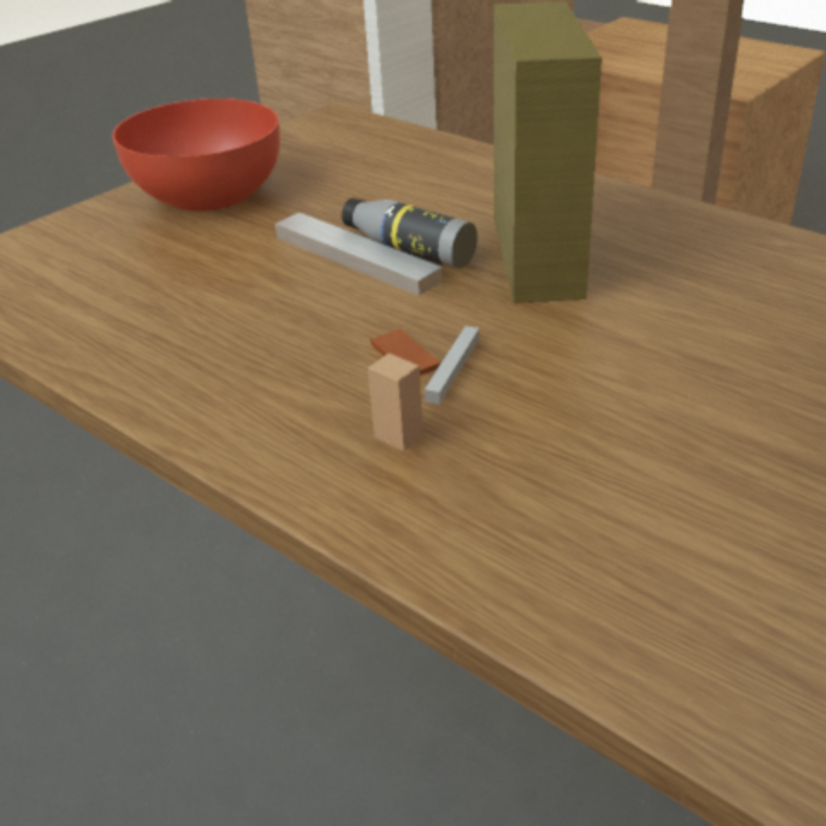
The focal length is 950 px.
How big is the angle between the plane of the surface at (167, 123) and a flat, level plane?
~83°
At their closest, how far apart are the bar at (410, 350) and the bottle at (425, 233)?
~11 centimeters
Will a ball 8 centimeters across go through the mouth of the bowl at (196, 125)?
yes
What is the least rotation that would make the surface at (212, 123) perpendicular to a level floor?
~12°
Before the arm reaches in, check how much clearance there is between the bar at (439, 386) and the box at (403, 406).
~3 centimeters
